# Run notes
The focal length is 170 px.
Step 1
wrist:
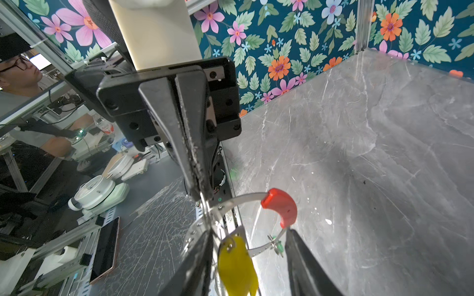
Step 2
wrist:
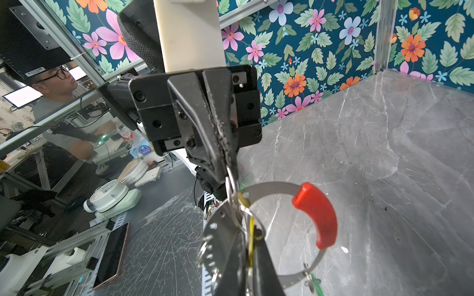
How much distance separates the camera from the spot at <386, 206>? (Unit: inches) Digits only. 14.0
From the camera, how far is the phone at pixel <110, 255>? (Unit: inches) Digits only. 20.2
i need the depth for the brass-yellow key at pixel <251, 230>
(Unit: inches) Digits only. 3.2
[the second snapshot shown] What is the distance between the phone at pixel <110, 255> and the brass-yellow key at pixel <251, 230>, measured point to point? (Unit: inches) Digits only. 26.5
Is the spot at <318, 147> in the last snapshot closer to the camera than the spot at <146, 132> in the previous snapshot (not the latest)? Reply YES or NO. NO
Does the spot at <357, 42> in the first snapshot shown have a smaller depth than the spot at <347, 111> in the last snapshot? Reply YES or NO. NO
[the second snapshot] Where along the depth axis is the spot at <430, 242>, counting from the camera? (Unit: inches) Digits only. 11.6
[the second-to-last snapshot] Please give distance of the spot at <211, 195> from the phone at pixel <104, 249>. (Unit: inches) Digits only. 26.3
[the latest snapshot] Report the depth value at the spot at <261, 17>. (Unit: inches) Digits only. 22.5
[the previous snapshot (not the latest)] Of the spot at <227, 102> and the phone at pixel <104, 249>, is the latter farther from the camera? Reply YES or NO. YES
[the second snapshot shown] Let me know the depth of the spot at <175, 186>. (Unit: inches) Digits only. 25.3
